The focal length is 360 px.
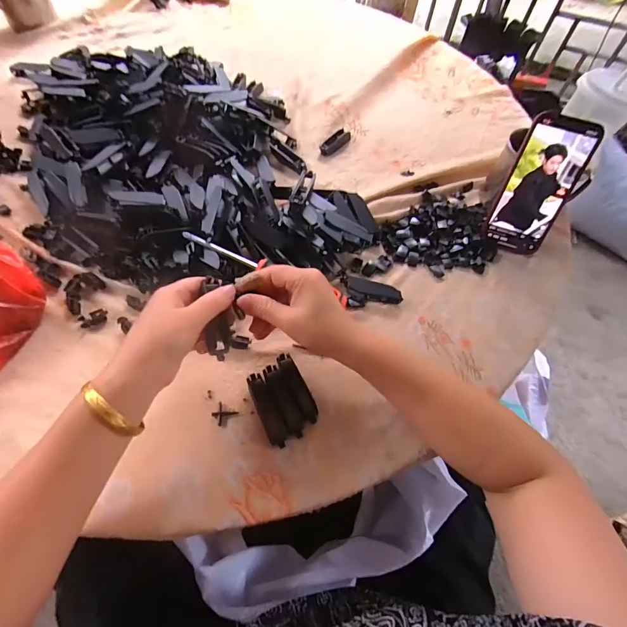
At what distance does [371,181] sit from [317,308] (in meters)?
0.297

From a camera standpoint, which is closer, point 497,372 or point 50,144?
point 497,372

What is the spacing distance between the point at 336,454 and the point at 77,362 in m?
0.282

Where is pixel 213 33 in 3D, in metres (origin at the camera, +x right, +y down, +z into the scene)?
(-0.196, -0.551, 0.707)

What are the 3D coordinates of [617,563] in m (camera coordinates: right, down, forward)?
(0.218, 0.179, 0.258)

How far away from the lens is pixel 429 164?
54.3 centimetres

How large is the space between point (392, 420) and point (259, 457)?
0.439 ft

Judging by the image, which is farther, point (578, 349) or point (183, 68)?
point (578, 349)

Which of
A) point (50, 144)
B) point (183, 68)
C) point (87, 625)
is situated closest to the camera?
point (87, 625)

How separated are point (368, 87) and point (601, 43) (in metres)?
1.240

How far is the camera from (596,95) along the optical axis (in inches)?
17.17

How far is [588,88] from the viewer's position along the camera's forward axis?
1.432ft

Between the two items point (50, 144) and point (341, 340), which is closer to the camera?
point (341, 340)

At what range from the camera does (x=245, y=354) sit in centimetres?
38.9

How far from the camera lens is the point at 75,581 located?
0.382m

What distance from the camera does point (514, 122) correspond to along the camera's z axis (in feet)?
1.964

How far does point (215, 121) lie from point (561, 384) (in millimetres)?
1258

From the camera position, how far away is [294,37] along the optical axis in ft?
2.368

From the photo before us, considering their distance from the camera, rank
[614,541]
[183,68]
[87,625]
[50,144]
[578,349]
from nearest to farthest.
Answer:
[614,541]
[87,625]
[50,144]
[183,68]
[578,349]

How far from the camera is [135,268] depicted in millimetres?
409

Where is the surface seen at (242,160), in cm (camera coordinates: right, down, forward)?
(-10.3, -22.2, 52.3)

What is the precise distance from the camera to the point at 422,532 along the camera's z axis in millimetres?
476

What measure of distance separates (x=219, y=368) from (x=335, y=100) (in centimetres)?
49.3
